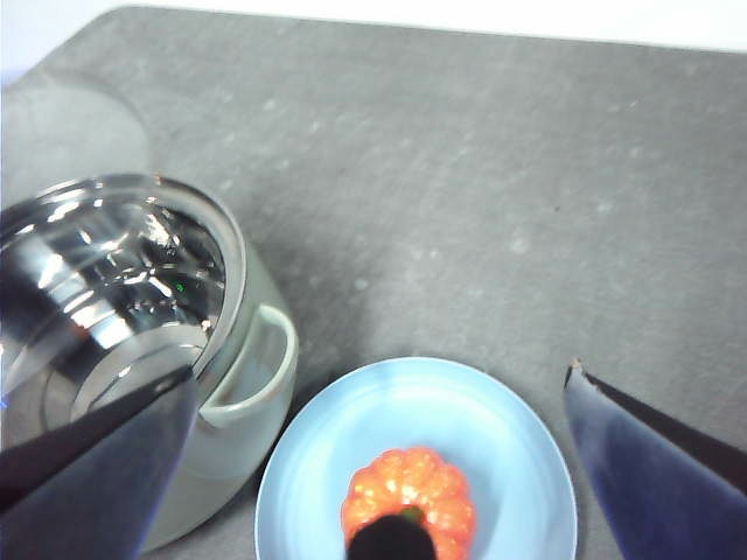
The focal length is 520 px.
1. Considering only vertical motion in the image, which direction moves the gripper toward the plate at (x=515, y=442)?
down
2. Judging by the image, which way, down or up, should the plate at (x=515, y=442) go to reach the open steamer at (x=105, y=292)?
up
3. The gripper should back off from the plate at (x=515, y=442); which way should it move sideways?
left
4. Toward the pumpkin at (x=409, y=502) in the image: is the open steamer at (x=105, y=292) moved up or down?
down
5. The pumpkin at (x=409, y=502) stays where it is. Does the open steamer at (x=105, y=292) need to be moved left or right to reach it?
right
